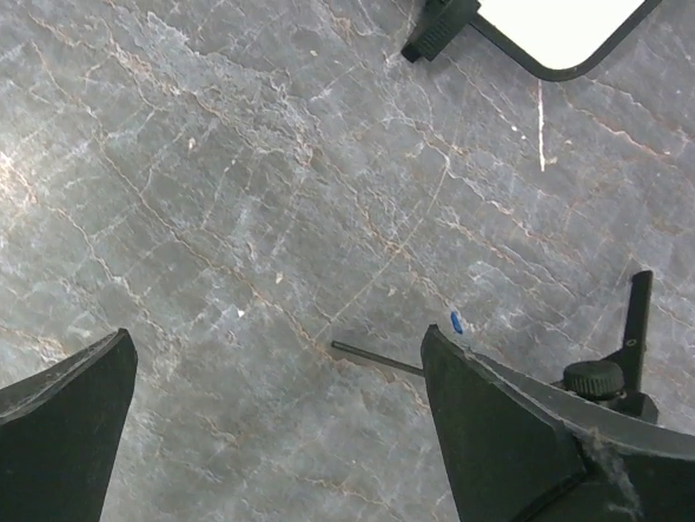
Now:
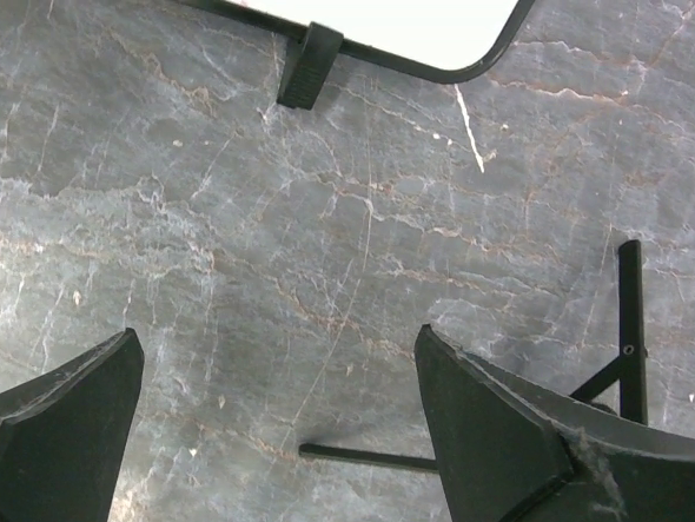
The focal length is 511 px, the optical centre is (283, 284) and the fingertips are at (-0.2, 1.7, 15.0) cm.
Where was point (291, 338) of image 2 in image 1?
[353, 246]
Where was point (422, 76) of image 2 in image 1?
[524, 65]
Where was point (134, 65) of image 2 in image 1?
out of view
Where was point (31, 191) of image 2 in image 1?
[186, 44]
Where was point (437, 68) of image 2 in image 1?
[538, 63]
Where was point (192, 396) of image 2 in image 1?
[256, 263]
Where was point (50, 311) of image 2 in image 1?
[165, 146]
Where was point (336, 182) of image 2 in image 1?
[427, 133]
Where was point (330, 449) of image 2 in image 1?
[358, 350]
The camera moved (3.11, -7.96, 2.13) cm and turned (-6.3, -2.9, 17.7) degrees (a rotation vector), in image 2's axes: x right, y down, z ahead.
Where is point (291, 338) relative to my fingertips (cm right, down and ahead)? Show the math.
Same point in image 1: (353, 246)
Lens distortion: small
Without the rotation = (353, 246) rotated by (6.3, 2.9, -17.7) degrees = (357, 165)
Disparity in y = 165 - 338 = -173 px
Pixels from centre = 165 - 284 = -119 px
Depth = (focal length × move down - pixels from centre × move ahead) / disparity = (511 × (-7.96) - (-119) × 2.13) / (-173) = (-4067.56 - (-253.47)) / (-173) = -3814.09 / (-173) = 22.0 cm
Right of the camera = (x - centre x) × depth / focal length = (291 - 283) × 22.0 / 511 = 0.3 cm
Down from the camera = (y - centre y) × depth / focal length = (338 - 284) × 22.0 / 511 = 2.3 cm
Offset = (right, down, depth) - fingertips = (0.3, 2.3, 22.0) - (-0.2, 1.7, 15.0) = (0.5, 0.6, 7.0) cm
Is that point where the fingertips would close? no
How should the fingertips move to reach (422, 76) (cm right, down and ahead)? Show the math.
Same point in image 1: (524, 65)
Lens distortion: small
Without the rotation = (524, 65) rotated by (6.3, 2.9, -17.7) degrees = (478, -85)
Disparity in y = -85 - 76 = -161 px
Pixels from centre = -85 - 284 = -369 px
Depth = (focal length × move down - pixels from centre × move ahead) / disparity = (511 × (-7.96) - (-369) × 2.13) / (-161) = (-4067.56 - (-785.97)) / (-161) = -3281.59 / (-161) = 20.4 cm
Right of the camera = (x - centre x) × depth / focal length = (422 - 283) × 20.4 / 511 = 5.5 cm
Down from the camera = (y - centre y) × depth / focal length = (76 - 284) × 20.4 / 511 = -8.3 cm
Offset = (right, down, depth) - fingertips = (5.5, -8.3, 20.4) - (-0.2, 1.7, 15.0) = (5.7, -10.0, 5.4) cm
Is that point where the fingertips would close? no
